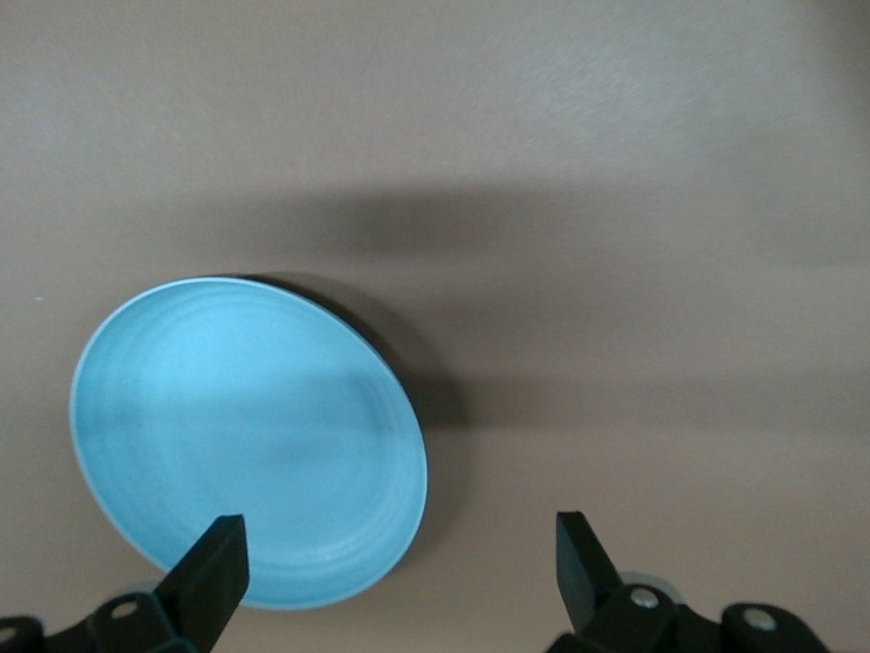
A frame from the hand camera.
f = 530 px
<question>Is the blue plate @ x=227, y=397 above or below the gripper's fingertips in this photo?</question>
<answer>above</answer>
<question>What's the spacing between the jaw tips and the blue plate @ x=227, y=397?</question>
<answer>17.6 centimetres</answer>
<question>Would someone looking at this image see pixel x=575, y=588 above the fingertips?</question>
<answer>no</answer>
